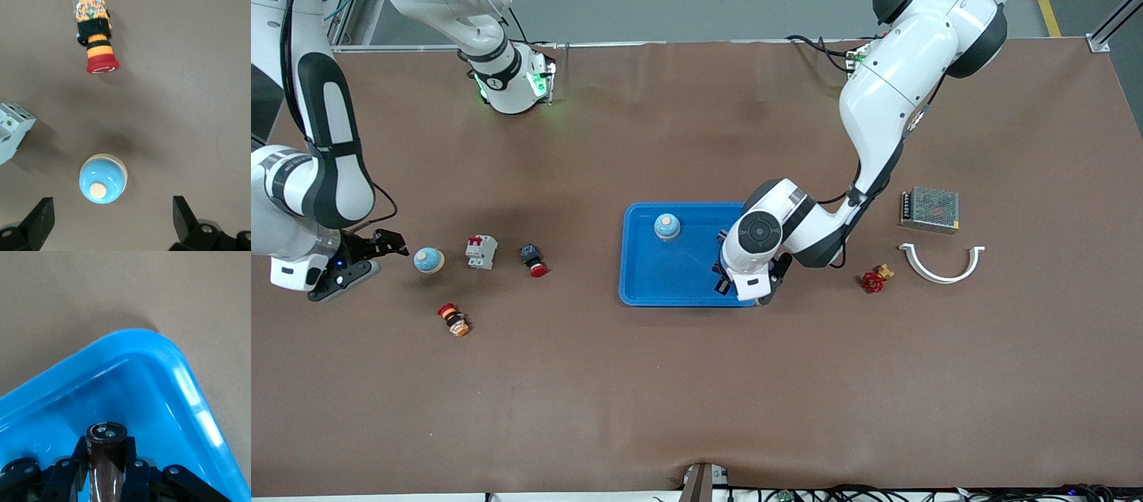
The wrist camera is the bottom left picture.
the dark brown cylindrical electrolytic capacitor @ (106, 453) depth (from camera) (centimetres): 13
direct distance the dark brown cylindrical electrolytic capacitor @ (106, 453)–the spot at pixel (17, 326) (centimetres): 11
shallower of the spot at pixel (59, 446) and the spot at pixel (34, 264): spot at pixel (34, 264)
